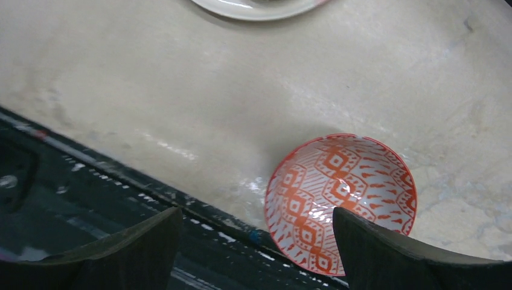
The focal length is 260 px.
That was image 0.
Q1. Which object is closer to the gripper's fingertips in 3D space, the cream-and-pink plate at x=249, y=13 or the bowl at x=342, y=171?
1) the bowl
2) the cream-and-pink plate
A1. 1

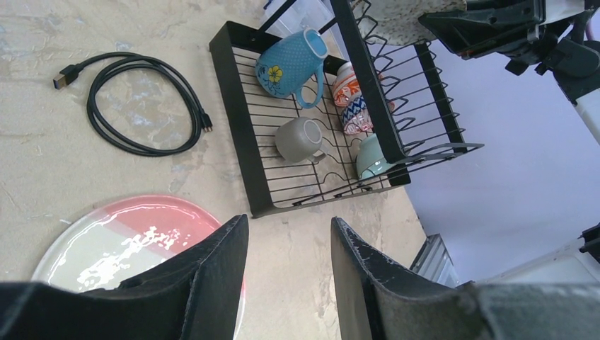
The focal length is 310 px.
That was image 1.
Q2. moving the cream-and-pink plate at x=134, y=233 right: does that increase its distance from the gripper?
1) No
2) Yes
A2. 1

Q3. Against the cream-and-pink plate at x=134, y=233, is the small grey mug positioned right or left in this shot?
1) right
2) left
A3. 1

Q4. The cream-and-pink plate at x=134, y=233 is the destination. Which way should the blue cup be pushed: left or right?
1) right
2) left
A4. 2

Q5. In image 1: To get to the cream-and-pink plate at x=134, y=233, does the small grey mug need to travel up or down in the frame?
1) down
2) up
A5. 1

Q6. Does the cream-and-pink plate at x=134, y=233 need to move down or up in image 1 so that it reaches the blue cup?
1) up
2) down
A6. 1

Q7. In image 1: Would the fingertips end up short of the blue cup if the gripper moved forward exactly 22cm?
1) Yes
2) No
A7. 1

